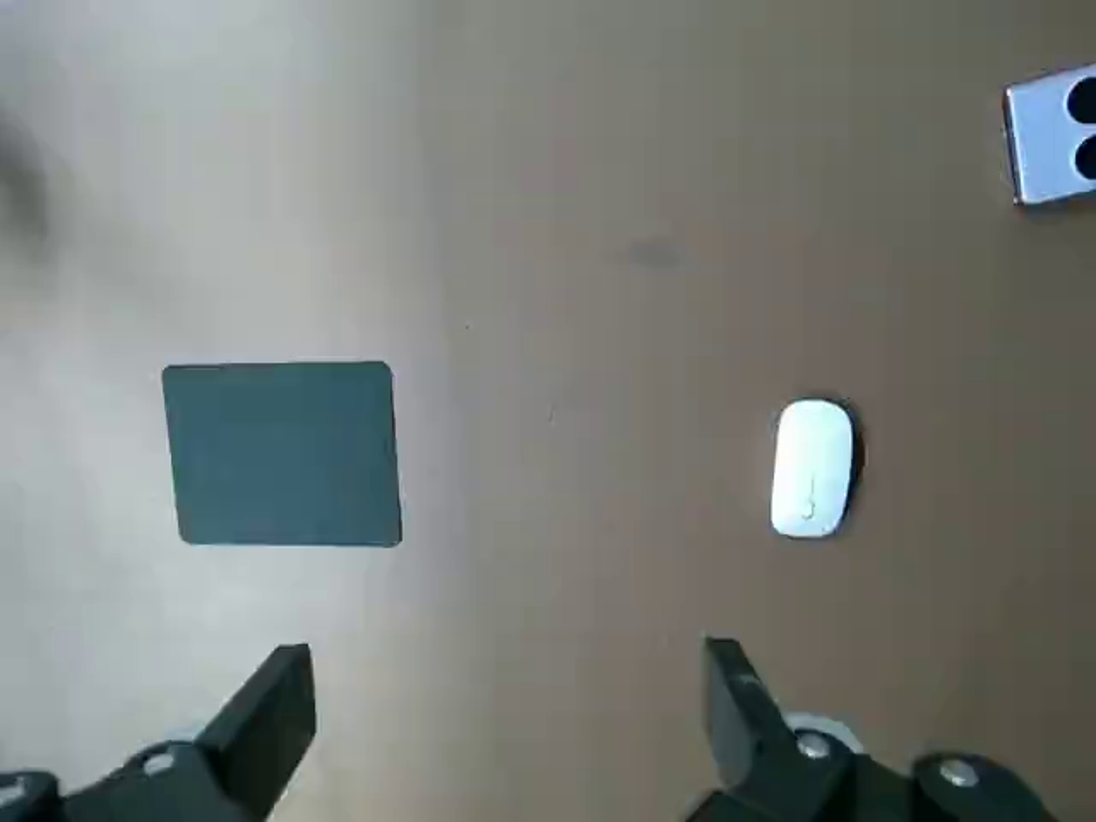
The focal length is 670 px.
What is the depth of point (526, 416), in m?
0.555
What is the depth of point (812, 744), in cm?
9.8
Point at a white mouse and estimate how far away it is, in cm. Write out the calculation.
Location: (812, 475)
Endpoints: (807, 536), (820, 400)
Size in the image = √((820 - 807)² + (536 - 400)²) = 137 px
Physical size ≈ 11.1 cm
Distance = focal length × physical size / size in the image = 670 × 11.1 / 137 = 54.3 cm
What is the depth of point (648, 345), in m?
0.538
